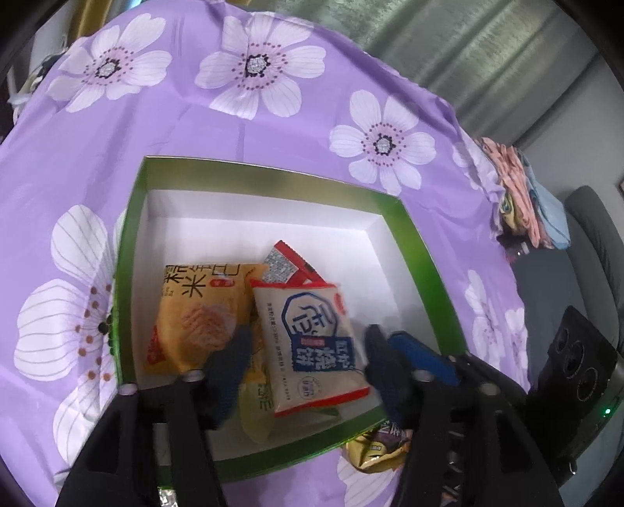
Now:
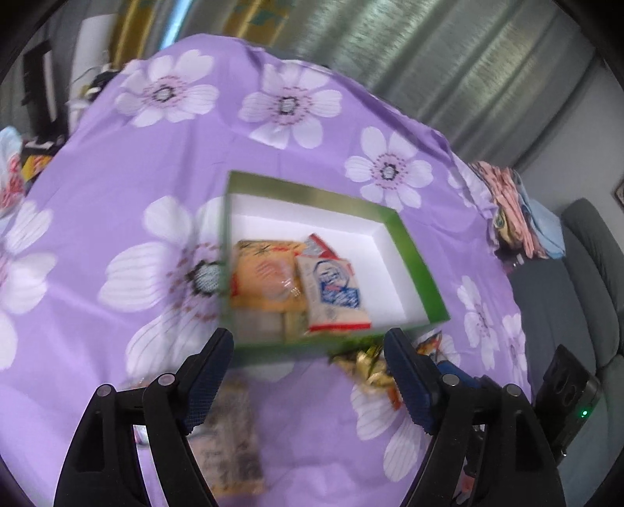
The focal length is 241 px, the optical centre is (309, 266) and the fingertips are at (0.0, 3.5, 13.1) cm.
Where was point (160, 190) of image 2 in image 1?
[73, 196]
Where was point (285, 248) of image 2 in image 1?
[229, 281]
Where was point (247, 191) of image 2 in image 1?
[180, 185]
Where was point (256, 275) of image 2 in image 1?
[183, 332]
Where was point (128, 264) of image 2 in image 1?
[36, 314]
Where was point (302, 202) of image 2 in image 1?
[266, 194]
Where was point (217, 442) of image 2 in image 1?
out of view
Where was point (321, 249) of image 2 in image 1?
[292, 268]
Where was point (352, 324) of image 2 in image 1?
[342, 395]
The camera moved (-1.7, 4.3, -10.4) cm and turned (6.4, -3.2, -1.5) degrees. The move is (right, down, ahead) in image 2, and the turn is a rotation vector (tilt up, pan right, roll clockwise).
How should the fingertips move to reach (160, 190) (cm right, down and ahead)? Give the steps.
In image 1: (73, 196)
Lens distortion: too large to triangulate
Depth by eye ≈ 25.5 cm
Right of the camera ≈ -19.2 cm
Down from the camera ≈ -9.9 cm
From the fingertips = (right, down, depth) - fingertips = (-19.2, -9.9, 25.5) - (0.0, 3.5, 13.1) = (-19.2, -13.4, 12.4) cm
Between the fingers? no
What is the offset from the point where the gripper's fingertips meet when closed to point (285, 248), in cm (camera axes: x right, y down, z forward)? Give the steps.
In image 1: (229, 281)
Lens distortion: small
Corrected for the turn = (229, 281) rotated by (-6.4, 3.2, 1.5) degrees = (242, 306)
Shift in y = 306 - 248 = 58 px
Pixels from centre = 306 - 266 = 40 px
Depth = (focal length × move down - pixels from centre × move ahead) / shift = (241 × 4.3 - 40 × (-10.4)) / 58 = (1036.3 - (-416)) / 58 = 1452.3 / 58 = 25.0 cm
Right of the camera = (x - centre x) × depth / focal length = (285 - 309) × 25.0 / 241 = -2.5 cm
Down from the camera = (y - centre y) × depth / focal length = (248 - 266) × 25.0 / 241 = -1.9 cm
From the fingertips = (right, down, depth) - fingertips = (-2.5, -1.9, 25.0) - (0.0, 3.5, 13.1) = (-2.5, -5.4, 11.9) cm
Between the fingers? no
